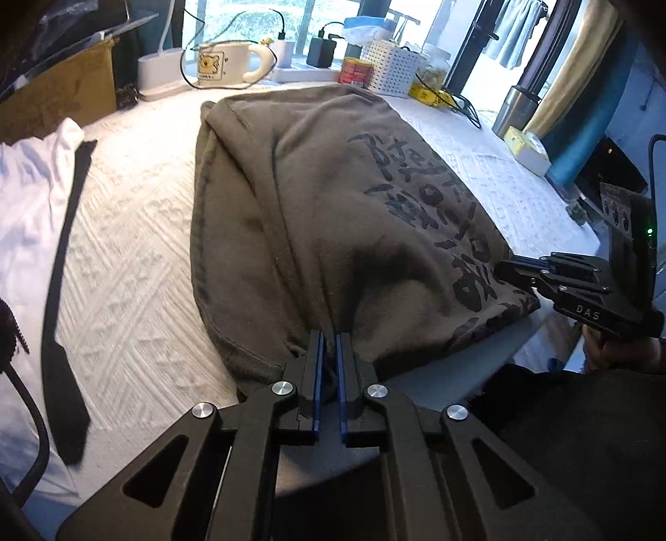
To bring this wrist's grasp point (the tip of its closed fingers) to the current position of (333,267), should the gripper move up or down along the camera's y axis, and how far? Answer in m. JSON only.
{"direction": "up", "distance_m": 0.039}

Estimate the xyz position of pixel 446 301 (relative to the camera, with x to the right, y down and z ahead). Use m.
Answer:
(0.073, 0.016, 0.150)

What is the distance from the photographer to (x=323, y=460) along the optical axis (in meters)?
0.102

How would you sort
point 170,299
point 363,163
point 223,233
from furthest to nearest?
point 363,163, point 223,233, point 170,299

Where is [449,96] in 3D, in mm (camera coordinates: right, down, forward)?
(282, -428, 451)

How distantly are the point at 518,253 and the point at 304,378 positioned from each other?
27.4 cm

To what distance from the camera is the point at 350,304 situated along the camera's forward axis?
13.6cm

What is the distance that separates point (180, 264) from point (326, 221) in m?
0.095

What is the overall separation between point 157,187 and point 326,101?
0.224m

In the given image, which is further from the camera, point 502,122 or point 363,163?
point 502,122

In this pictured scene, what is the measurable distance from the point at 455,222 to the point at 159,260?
234 mm

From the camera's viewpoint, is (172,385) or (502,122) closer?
(172,385)

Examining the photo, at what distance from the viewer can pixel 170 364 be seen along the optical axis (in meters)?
0.108

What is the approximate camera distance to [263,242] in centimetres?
15.3

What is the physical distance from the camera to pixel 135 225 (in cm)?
14.4

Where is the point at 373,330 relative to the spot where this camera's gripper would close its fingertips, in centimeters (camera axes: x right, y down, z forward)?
(2.3, -0.6, 0.2)

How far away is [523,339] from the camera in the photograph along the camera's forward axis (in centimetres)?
17.2

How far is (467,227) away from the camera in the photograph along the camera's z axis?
0.208m

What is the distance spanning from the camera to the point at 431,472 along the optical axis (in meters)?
0.043

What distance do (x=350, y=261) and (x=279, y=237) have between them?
0.142 feet

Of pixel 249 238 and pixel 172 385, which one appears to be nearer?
pixel 172 385

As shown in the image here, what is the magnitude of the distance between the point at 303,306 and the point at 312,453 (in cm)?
7.6

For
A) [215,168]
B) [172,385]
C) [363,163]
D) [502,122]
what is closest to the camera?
[172,385]

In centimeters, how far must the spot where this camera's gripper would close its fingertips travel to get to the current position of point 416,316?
5.1

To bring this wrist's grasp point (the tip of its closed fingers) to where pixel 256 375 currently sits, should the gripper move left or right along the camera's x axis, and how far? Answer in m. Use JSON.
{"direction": "left", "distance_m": 0.034}

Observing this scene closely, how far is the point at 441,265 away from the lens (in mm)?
163

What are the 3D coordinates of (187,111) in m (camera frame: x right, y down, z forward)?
(-0.187, -0.216, 0.245)
